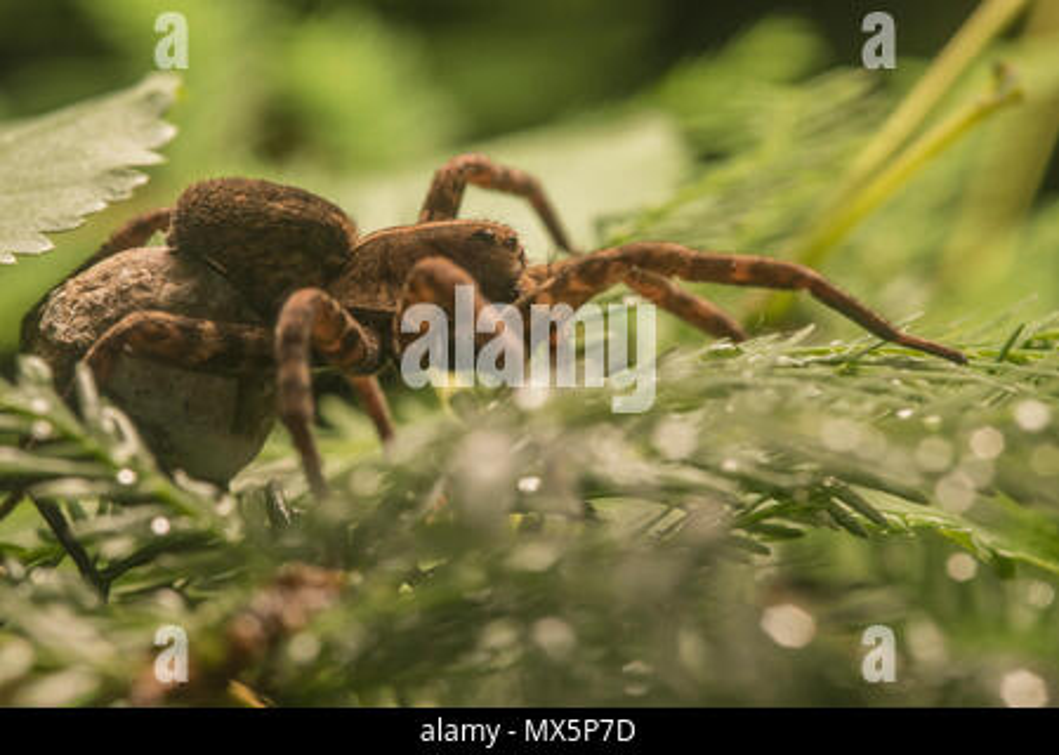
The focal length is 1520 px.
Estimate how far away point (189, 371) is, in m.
0.054
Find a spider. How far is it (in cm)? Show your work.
Location: (336, 303)
Edges: (24, 338), (958, 352)
Size in pixels = sqrt((958 - 24)^2 + (352 - 338)^2) = 934 px
Real size: about 3.5 cm
Distance from the camera = focal length * real size / size in pixels = 1520 * 3.5 / 934 = 5.7 cm
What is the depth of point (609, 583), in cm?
3.9
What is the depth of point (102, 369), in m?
0.052
